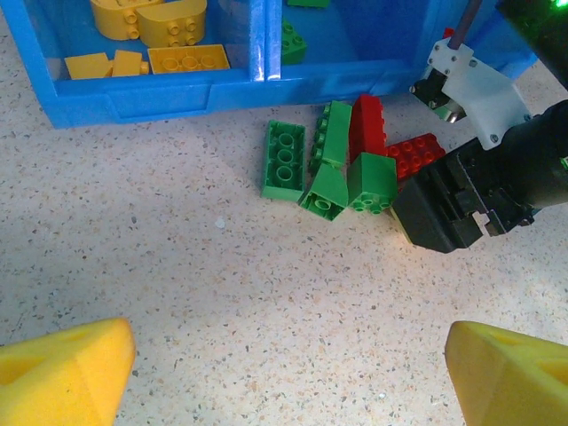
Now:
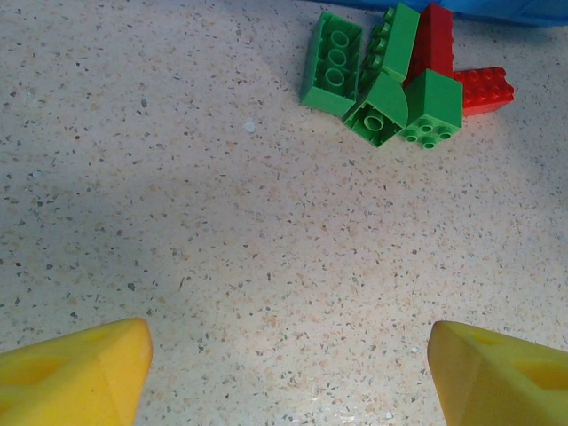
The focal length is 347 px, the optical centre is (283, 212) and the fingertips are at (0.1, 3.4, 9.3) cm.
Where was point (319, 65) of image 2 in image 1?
[269, 166]
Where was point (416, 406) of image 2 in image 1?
out of view
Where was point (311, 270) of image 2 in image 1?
[282, 337]
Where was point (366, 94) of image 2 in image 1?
[311, 184]
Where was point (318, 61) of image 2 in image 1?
[268, 163]
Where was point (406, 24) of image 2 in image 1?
[340, 118]
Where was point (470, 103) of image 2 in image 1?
[407, 171]
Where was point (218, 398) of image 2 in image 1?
out of view
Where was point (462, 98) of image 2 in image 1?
[397, 171]
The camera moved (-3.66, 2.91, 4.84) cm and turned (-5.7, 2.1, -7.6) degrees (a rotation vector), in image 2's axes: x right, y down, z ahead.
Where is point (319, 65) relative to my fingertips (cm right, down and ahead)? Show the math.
Same point in image 1: (269, 166)
Lens distortion: small
With the camera's turn undone = (269, 166) rotated by (5.7, -2.1, 7.6) degrees = (265, 128)
Parallax in y = 128 - 65 = 63 px
Pixels from centre = 128 - 212 = -84 px
Depth = (focal length * move down - pixels from centre * move ahead) / parallax = (347 * 2.91 - (-84) * 4.84) / 63 = (1009.77 - (-406.56)) / 63 = 1416.33 / 63 = 22.5 cm
Right of the camera = (x - centre x) * depth / focal length = (319 - 283) * 22.5 / 347 = 2.3 cm
Down from the camera = (y - centre y) * depth / focal length = (65 - 212) * 22.5 / 347 = -9.5 cm
From the fingertips = (right, down, depth) - fingertips = (2.3, -9.5, 22.5) - (0.1, 3.4, 9.3) = (2.2, -12.9, 13.2) cm
Would closing now pinch that exact spot? no
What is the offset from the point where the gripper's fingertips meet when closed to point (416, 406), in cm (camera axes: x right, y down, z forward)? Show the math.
Same point in image 1: out of view, so can't triangulate
Estimated depth: about 20.6 cm
Right of the camera: about 8.0 cm
Down from the camera: about 11.7 cm
From the fingertips = (right, down, depth) - fingertips = (8.0, 11.7, 20.6) - (0.1, 3.4, 9.3) = (7.9, 8.3, 11.3) cm
Would closing now pinch that exact spot? no
